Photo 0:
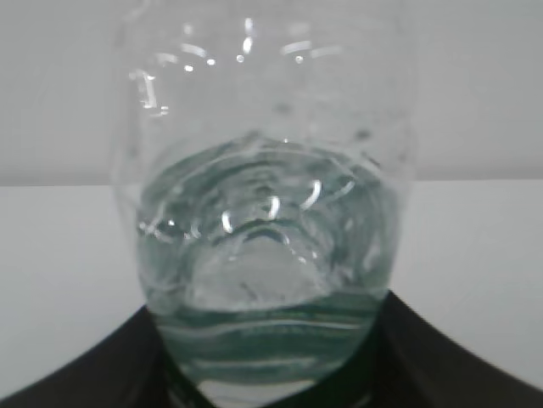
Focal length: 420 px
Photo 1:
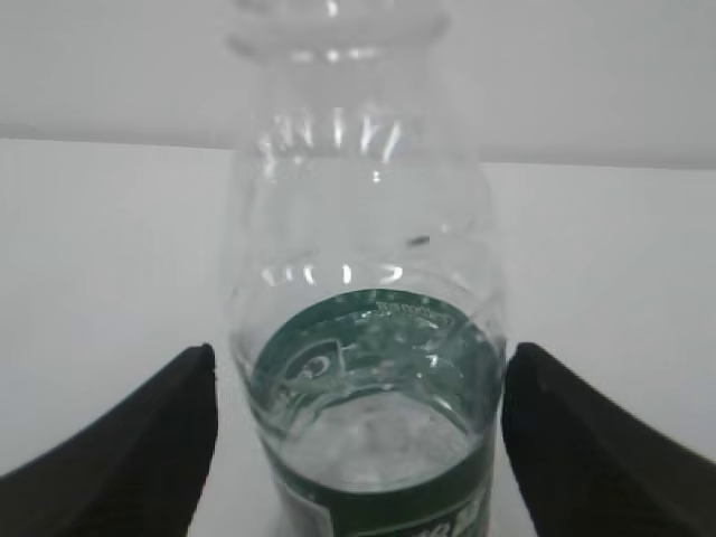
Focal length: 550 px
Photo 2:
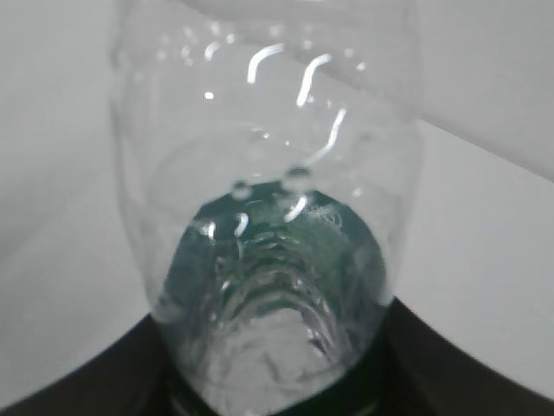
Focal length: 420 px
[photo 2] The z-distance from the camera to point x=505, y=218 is 450 millimeters.
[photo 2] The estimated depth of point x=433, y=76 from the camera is 490 millimeters.
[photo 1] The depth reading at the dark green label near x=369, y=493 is 109 millimeters.
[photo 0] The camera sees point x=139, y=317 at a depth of 87 millimeters.
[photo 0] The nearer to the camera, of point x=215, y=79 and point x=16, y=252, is point x=16, y=252.
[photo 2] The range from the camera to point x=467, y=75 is 473 millimeters.
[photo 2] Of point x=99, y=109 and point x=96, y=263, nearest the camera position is point x=96, y=263.
